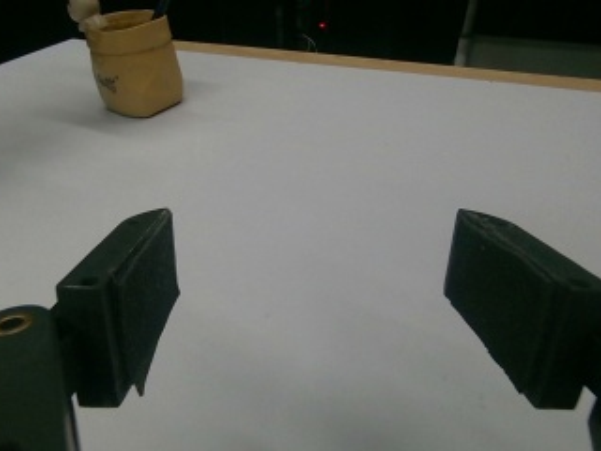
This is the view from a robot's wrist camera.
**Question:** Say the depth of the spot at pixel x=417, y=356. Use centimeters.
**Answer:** 16.9

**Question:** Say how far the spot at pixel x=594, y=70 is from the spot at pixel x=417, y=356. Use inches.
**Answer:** 64.9

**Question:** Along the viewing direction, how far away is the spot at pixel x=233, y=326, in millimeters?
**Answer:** 184

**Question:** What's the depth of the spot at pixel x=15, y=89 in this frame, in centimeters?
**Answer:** 44.1

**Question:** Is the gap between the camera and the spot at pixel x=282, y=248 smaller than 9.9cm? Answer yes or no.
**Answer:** no

